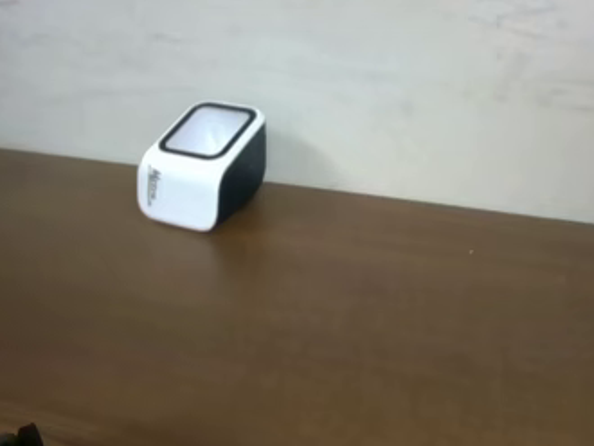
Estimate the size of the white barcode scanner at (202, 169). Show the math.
Real size ≈ 14.5 cm
Edges: (155, 218), (260, 112)
Size in the image = √((260 - 155)² + (218 - 112)²) = 149 px
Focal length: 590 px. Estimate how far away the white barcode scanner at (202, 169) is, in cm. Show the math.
Depth = focal length × real size / size in the image = 590 × 14.5 / 149 = 57.4 cm
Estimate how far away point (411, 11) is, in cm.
54.2
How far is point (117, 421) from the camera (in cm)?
33.5
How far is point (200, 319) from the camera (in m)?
0.426
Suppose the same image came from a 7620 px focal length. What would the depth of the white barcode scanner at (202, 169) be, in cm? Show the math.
Depth = focal length × real size / size in the image = 7620 × 14.5 / 149 = 741.5 cm
